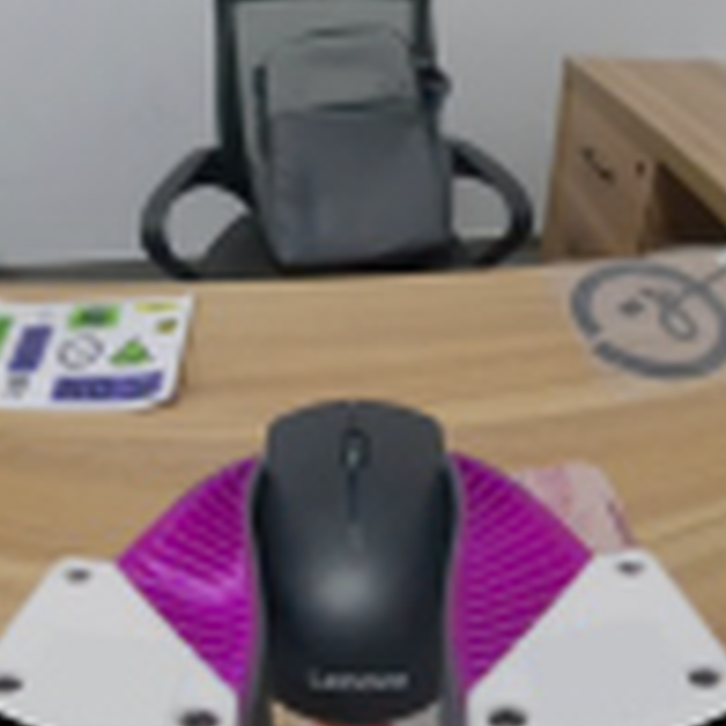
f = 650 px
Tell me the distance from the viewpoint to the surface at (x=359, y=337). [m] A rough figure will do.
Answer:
0.53 m
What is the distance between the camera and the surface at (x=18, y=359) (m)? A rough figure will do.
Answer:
0.49 m
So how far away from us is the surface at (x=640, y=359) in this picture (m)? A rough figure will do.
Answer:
0.50 m
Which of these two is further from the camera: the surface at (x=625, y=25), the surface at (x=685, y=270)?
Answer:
the surface at (x=625, y=25)
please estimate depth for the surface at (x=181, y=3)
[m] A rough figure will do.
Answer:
1.36 m
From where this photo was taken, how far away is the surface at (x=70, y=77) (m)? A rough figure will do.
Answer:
1.44 m
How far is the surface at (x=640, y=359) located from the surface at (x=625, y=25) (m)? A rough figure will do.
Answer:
1.43 m
